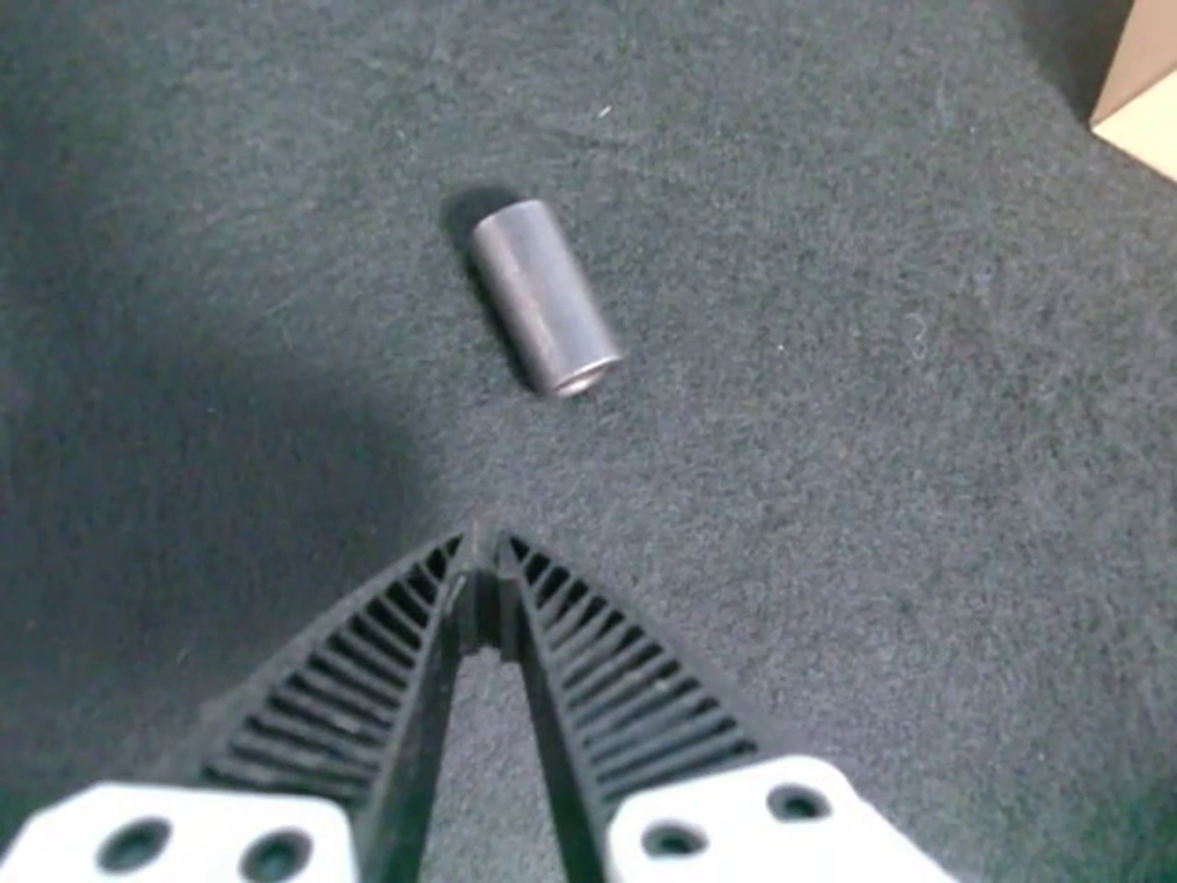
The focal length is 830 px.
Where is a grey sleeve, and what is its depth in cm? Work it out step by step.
Location: (543, 321)
Edges: (499, 210), (587, 387)
Apparent span = √((587 - 499)² + (387 - 210)²) = 198 px
Actual span ≈ 3.4 cm
Depth = focal length × actual span / apparent span = 830 × 3.4 / 198 = 14.3 cm
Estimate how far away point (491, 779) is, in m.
0.14
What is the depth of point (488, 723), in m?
0.14
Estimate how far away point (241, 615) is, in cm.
13.7
